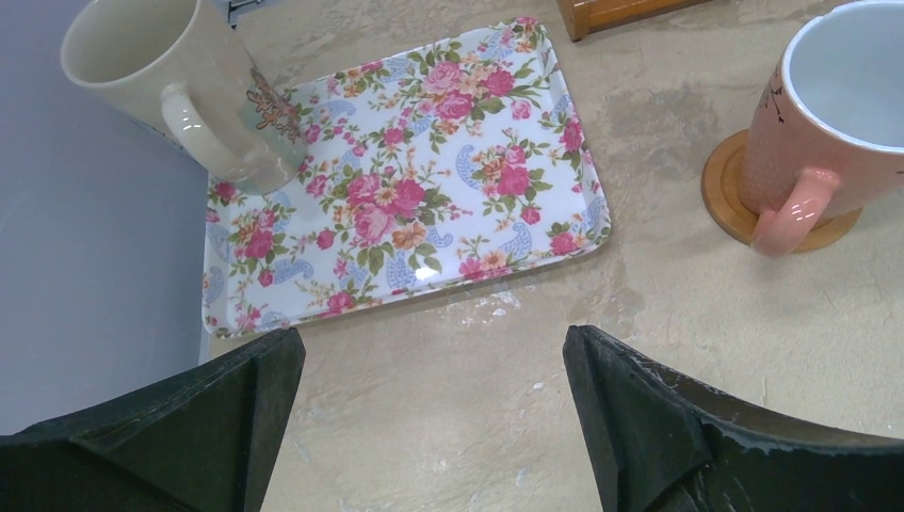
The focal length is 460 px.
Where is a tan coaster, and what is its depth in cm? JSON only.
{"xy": [729, 212], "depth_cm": 28.7}
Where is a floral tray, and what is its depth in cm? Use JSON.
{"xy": [444, 196], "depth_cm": 33.9}
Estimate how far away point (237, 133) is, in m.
0.306
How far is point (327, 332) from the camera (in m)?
0.324
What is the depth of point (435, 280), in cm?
31.7
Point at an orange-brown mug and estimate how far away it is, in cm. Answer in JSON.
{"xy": [823, 160], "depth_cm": 20.0}
